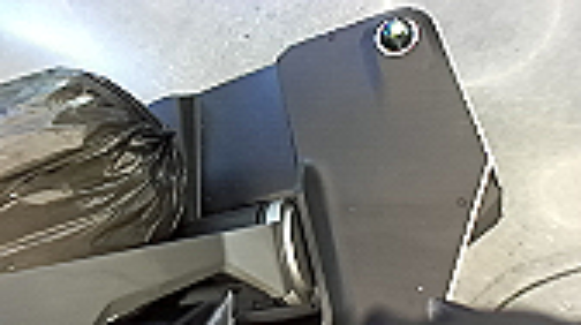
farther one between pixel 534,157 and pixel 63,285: pixel 534,157
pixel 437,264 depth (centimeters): 35.2
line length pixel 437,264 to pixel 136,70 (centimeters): 94.5
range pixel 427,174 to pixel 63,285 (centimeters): 35.9
